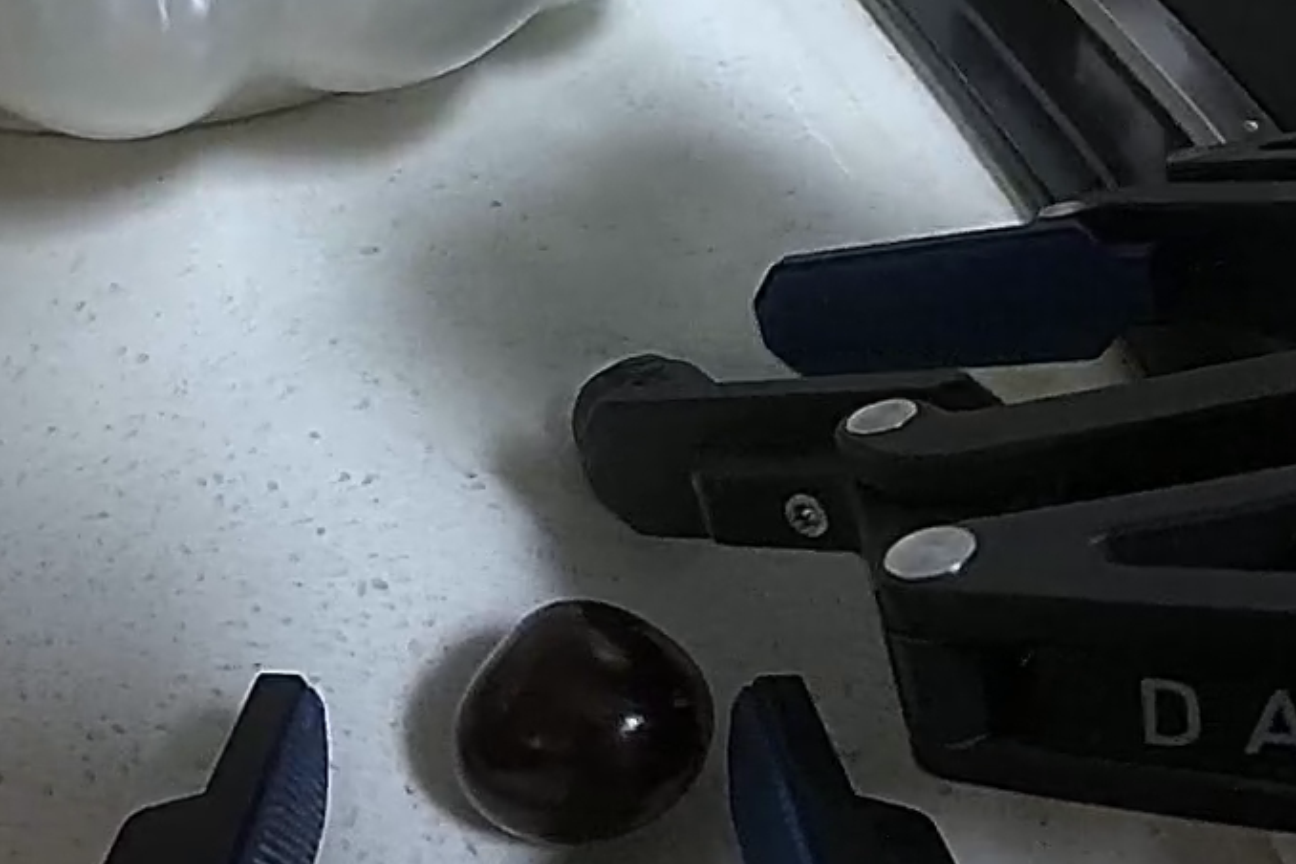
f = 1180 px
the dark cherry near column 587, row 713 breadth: 2.7 cm
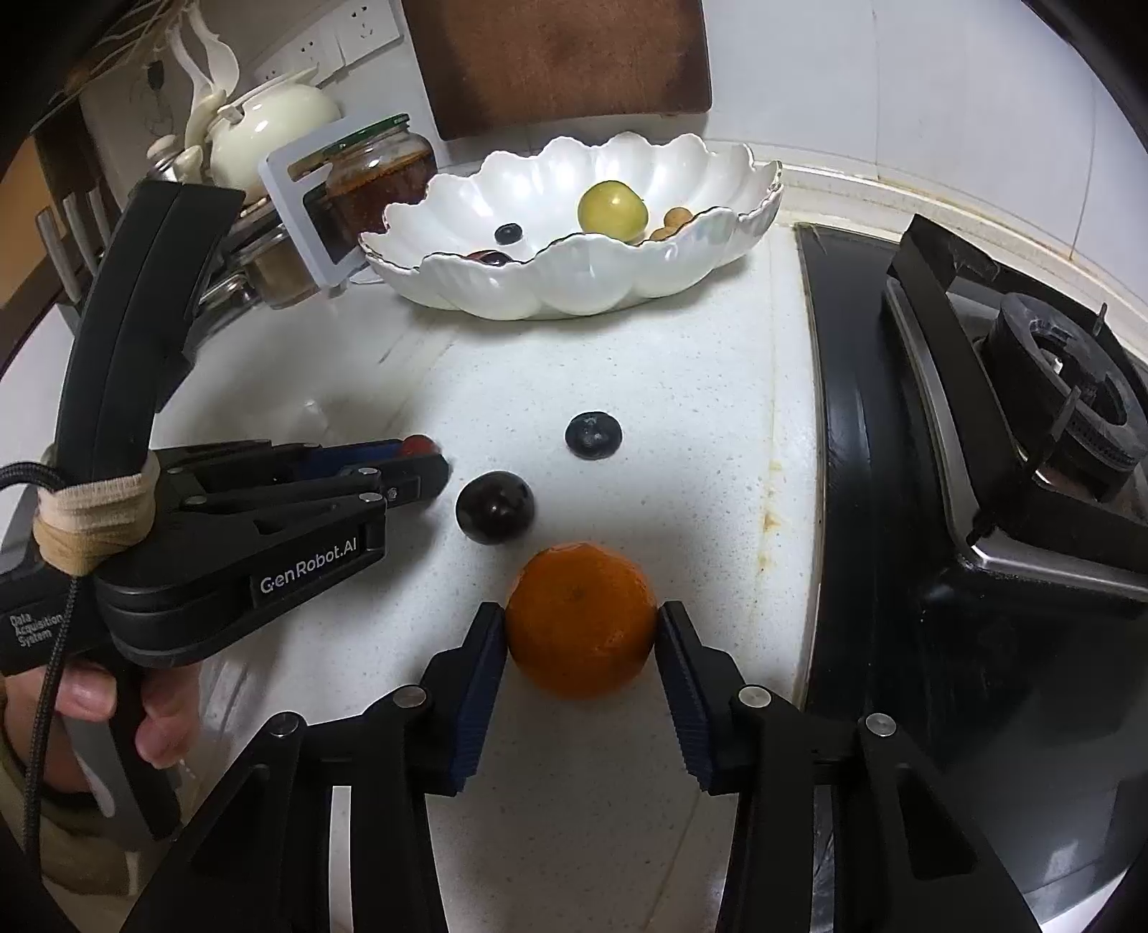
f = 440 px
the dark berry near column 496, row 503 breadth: 2.9 cm
